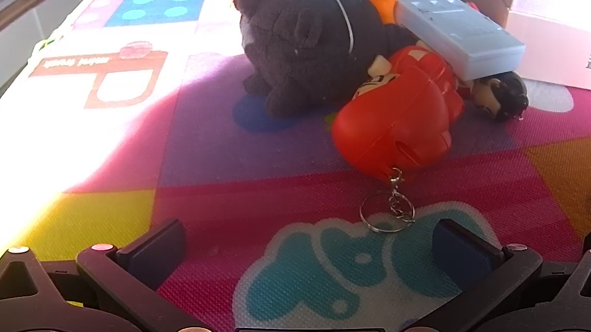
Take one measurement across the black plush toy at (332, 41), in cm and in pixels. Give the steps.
Real span ≈ 9.4 cm
Edges: (245, 52), (410, 32)
Span in the image = √((410 − 245)² + (52 − 32)²) = 166 px
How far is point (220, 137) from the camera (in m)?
0.205
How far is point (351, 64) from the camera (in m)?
0.194
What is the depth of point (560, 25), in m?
0.211
